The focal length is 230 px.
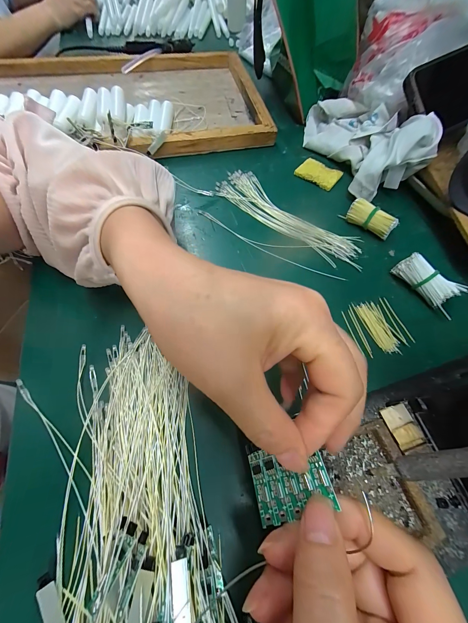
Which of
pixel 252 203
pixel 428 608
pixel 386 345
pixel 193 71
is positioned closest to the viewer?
pixel 428 608

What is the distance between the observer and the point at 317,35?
12.52 inches

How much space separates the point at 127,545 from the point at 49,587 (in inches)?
2.18

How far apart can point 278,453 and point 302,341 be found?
0.169 ft

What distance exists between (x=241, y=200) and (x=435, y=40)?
0.927ft

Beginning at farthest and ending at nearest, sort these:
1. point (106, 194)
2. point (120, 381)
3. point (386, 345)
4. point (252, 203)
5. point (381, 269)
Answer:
point (252, 203)
point (381, 269)
point (386, 345)
point (120, 381)
point (106, 194)

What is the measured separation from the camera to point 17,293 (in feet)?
2.273

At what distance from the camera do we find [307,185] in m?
0.307

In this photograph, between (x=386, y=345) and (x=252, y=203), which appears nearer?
(x=386, y=345)

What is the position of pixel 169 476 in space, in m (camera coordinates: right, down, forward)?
(-0.042, 0.107, 0.151)

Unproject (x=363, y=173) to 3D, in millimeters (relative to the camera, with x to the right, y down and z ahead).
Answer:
(151, -162, 271)

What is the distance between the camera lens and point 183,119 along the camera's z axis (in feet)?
1.208

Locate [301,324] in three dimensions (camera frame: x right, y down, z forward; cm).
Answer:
(2.8, 0.5, 9.6)

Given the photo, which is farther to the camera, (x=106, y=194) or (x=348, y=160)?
(x=348, y=160)

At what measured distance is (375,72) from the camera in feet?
0.933

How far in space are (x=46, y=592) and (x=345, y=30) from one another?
62.0 cm

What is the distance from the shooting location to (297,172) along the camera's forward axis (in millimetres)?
312

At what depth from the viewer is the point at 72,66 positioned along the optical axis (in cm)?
43.6

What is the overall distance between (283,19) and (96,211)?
0.402 m

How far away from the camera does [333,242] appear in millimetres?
255

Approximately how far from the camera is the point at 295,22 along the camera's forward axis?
318 millimetres

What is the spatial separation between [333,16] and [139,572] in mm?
579

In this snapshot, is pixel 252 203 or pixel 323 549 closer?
pixel 323 549
